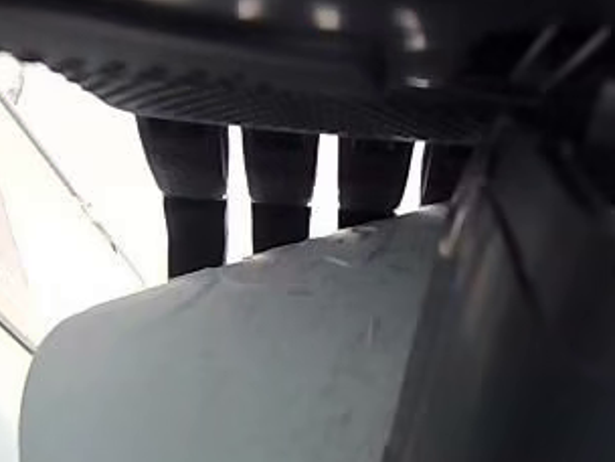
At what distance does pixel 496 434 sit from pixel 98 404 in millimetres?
73

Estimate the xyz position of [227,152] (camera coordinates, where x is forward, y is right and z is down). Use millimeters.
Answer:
(131, -16, -16)

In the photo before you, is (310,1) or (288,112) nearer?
(310,1)

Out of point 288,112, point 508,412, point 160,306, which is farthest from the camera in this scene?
point 160,306

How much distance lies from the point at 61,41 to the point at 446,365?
4.7 centimetres

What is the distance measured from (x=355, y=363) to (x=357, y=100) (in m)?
0.04

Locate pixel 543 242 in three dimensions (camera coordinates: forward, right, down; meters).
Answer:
(0.048, 0.019, 0.001)

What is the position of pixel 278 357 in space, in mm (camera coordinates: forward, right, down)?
(94, -5, 19)

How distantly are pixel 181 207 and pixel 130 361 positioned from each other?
0.141 feet

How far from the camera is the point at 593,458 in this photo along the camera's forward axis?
47 mm

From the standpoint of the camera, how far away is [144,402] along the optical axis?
99 mm

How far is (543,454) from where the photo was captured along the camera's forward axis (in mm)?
49

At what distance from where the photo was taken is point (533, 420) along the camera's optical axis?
49 mm

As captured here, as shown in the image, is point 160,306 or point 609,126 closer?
point 609,126

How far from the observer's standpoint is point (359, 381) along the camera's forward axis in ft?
0.29

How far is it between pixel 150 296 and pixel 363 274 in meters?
0.04

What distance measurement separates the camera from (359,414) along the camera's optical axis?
0.287 ft

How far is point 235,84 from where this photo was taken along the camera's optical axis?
65mm

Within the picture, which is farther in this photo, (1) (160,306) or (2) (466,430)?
(1) (160,306)

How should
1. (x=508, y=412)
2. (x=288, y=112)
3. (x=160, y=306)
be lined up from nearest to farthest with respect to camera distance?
(x=508, y=412) → (x=288, y=112) → (x=160, y=306)

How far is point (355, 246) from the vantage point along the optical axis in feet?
0.33

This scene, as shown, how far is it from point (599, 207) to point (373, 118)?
0.110ft

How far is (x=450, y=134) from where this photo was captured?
77mm
